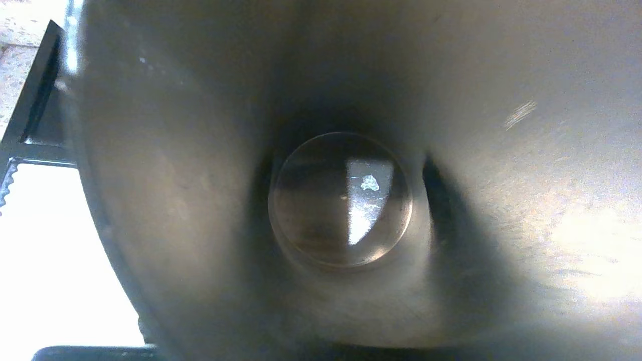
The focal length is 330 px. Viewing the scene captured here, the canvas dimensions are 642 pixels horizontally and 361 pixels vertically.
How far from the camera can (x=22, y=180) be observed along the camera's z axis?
14.6cm

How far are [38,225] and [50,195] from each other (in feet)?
0.046

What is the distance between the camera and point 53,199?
14.6 centimetres

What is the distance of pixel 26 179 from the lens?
14.6 centimetres

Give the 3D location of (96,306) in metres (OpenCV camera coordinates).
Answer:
(-0.094, 0.051, 0.136)

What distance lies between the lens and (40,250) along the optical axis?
0.140 m

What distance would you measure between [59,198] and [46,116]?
0.138 ft

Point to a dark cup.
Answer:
(341, 200)

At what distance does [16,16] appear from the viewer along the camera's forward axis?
0.746ft

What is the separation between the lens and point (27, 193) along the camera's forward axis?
145 mm

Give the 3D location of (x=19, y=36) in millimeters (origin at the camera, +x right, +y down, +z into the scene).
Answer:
(-215, -106, 232)

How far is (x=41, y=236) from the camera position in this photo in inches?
5.58

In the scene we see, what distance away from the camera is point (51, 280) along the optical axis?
0.450 ft

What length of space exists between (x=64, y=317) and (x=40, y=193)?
5.6 cm
